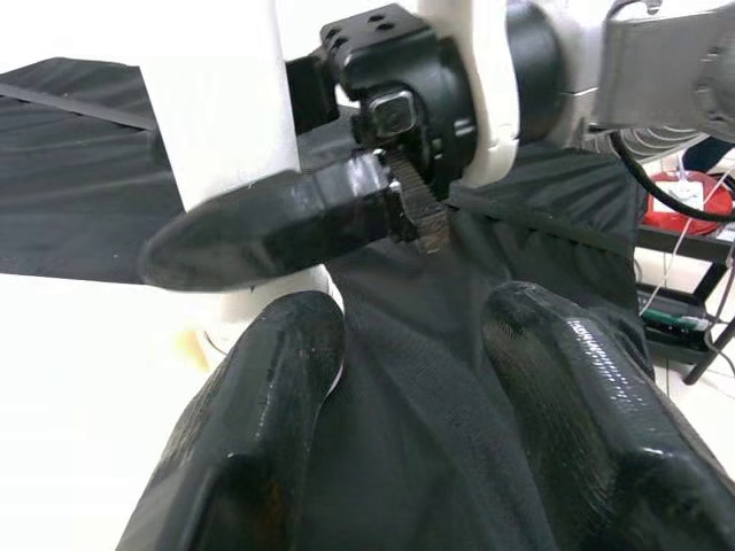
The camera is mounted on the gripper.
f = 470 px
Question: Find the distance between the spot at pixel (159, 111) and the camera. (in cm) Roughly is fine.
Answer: Its depth is about 12 cm.

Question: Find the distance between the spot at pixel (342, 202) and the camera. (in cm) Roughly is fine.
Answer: Its depth is about 11 cm.

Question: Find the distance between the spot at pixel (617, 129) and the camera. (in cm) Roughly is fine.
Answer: Its depth is about 15 cm.

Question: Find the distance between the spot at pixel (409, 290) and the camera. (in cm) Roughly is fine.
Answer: Its depth is about 23 cm.

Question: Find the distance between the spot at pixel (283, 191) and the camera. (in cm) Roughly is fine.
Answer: Its depth is about 11 cm.

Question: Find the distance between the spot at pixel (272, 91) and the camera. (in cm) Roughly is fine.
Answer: Its depth is about 12 cm.

